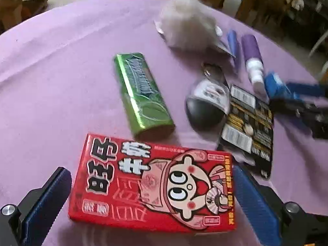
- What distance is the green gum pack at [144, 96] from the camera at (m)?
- Roughly 0.160 m from the viewpoint.
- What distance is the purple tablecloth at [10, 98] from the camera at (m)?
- Roughly 0.147 m from the viewpoint.
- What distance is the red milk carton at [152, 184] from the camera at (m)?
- Roughly 0.107 m from the viewpoint.
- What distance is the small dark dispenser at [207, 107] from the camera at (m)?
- Roughly 0.170 m from the viewpoint.
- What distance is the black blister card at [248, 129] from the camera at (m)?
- Roughly 0.171 m from the viewpoint.
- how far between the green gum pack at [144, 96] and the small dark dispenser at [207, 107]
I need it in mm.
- 56 mm or so.
